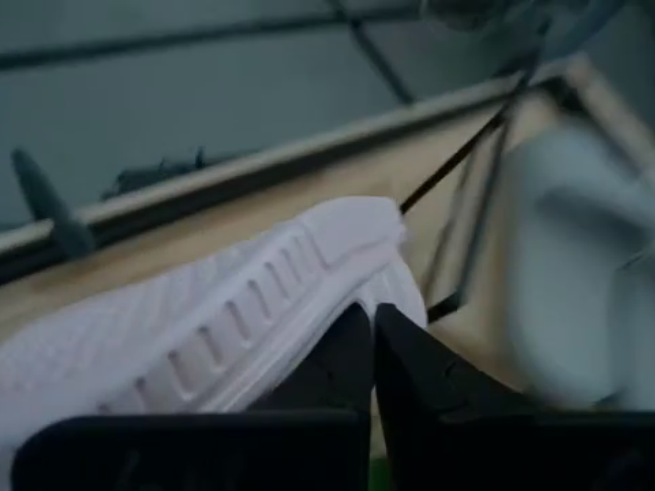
true distance the point at (542, 115) to the point at (355, 85): 139 centimeters
the point at (355, 85) distance from lens: 201 centimeters
nearer item, the point at (18, 60) vs the point at (59, 254): The point at (59, 254)
depth order the point at (360, 273) vs the point at (542, 115) - farther: The point at (542, 115)
Distance (the point at (292, 134), the point at (360, 273)): 169 centimeters
